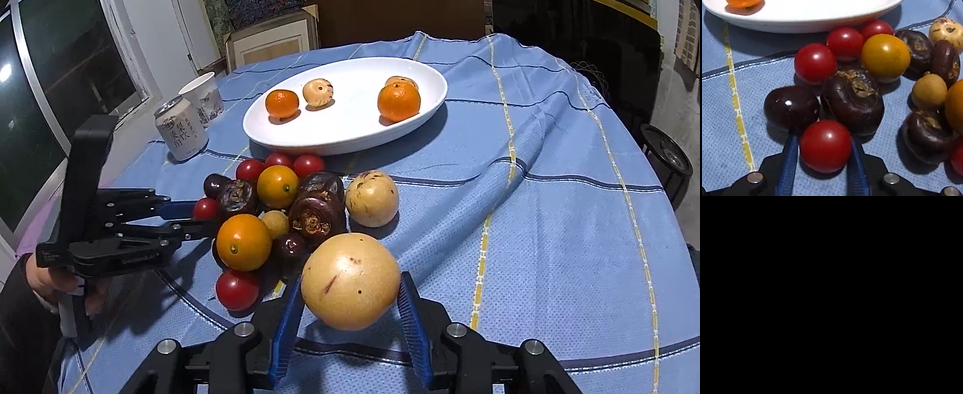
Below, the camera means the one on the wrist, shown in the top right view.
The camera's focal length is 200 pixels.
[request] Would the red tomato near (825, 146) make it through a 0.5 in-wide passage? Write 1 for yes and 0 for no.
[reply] 0
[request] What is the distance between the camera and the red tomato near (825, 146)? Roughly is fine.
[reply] Around 0.10 m.
